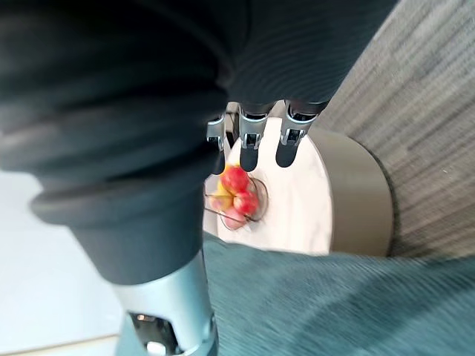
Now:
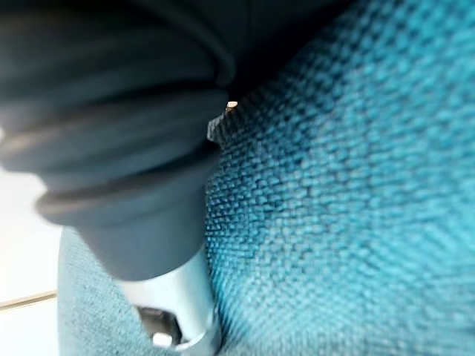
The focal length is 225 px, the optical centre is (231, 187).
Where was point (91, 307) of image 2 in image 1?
out of view
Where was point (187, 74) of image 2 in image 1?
on the gripper
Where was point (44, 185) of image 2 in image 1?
on the gripper
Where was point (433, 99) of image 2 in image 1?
out of view
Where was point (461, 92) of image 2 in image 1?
out of view
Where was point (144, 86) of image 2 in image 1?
on the gripper
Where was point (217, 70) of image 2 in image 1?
on the gripper
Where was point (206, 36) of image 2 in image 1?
on the gripper
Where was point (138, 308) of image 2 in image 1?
on the gripper
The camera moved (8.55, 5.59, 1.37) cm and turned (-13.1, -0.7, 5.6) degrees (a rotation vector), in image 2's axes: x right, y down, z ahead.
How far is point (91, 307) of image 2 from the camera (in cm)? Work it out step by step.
Match in image 1: out of view, so can't triangulate
Depth by eye ≈ 13.1 cm
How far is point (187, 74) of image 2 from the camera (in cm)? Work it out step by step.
Match in image 1: it moves with the camera, so can't triangulate
Depth by eye ≈ 4.2 cm
